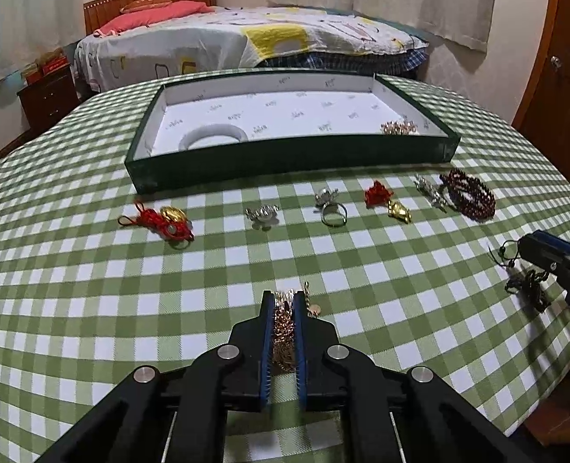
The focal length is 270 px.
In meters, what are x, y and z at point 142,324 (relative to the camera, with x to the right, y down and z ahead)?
(-0.083, 0.054, 0.135)

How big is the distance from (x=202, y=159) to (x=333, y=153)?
0.11 meters

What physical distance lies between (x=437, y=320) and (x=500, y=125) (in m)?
0.54

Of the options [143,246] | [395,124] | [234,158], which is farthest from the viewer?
[395,124]

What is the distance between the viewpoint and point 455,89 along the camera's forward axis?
1318mm

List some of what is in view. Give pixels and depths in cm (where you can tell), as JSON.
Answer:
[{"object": "crystal brooch", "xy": [429, 189], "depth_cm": 21.7}, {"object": "small silver brooch", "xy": [262, 215], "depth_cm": 19.2}, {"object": "dark green tray", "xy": [284, 160], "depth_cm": 22.0}, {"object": "gold chain brooch", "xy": [284, 327]}, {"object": "silver ring", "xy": [332, 209]}, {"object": "gold pendant", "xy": [399, 211], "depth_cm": 20.0}]

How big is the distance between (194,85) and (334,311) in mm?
346

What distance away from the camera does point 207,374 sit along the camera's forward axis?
64mm

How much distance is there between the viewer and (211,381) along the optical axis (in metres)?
0.06

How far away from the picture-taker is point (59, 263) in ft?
0.51

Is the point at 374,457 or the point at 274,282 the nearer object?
the point at 374,457

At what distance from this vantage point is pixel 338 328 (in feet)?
0.46

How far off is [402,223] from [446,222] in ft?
0.15

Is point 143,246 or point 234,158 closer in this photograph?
point 143,246

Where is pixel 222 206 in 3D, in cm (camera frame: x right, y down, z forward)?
(-4.8, -1.9, 20.1)

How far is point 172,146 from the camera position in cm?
25.6

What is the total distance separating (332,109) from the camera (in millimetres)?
329

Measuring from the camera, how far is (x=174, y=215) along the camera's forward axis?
18.2cm
